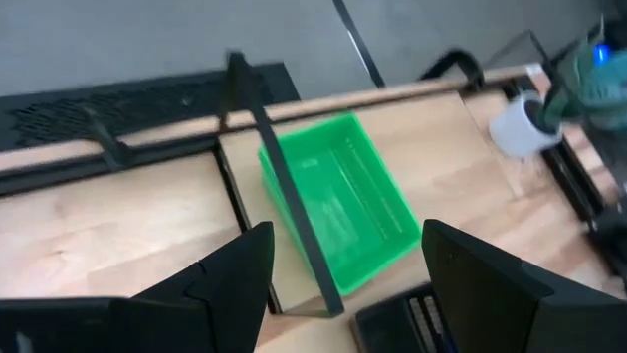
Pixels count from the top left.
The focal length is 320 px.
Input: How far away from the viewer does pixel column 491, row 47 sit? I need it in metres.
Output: Roughly 2.405 metres from the viewpoint.
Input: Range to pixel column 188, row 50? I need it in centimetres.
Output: Maybe 141.9 centimetres.
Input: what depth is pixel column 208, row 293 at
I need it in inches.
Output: Approximately 2.4 inches.
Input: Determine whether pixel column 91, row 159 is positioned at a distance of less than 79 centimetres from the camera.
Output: Yes.
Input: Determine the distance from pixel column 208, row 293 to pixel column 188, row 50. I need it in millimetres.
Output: Approximately 1567 millimetres.
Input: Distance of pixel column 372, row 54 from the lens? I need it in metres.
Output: About 1.870 metres.
